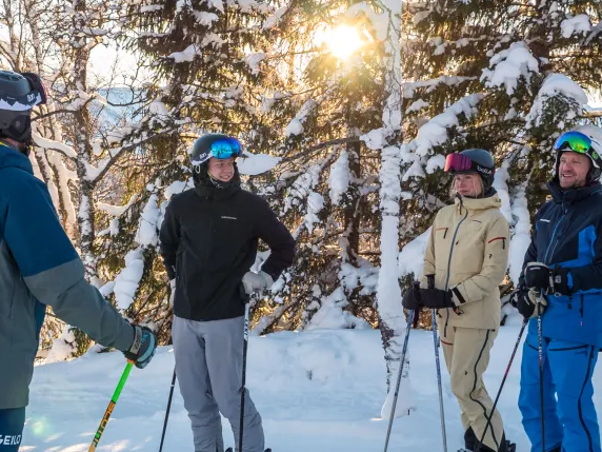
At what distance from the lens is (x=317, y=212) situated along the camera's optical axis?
1048 centimetres

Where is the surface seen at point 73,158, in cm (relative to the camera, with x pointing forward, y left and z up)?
(1247, 355, 105)

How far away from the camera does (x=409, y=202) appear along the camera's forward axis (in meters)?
10.4

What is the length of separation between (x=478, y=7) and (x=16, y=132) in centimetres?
830

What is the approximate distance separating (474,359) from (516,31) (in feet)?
20.5

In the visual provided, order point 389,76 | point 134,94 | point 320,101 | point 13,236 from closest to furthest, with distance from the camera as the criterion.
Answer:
point 13,236 → point 389,76 → point 320,101 → point 134,94

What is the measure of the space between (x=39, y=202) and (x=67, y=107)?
32.0 feet

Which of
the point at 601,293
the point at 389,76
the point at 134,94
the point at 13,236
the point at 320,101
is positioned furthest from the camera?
the point at 134,94

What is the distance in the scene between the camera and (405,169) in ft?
31.0

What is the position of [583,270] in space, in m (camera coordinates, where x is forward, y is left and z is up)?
(4.64, -1.54, -0.25)

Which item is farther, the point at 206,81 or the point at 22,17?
the point at 22,17

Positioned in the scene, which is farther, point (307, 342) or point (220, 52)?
point (220, 52)

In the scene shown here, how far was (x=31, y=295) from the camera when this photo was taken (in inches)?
104

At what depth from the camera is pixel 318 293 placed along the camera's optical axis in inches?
470

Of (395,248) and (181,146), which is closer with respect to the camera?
(395,248)

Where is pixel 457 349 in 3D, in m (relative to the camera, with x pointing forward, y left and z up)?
(5.35, -1.00, -0.80)

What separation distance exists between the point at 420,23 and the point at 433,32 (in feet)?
0.75

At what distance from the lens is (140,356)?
2.84 meters

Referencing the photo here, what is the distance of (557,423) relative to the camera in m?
4.99

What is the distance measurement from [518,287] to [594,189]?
0.69 meters

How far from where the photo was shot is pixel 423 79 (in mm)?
11099

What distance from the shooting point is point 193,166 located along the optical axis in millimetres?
4944

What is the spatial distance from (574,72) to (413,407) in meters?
5.09
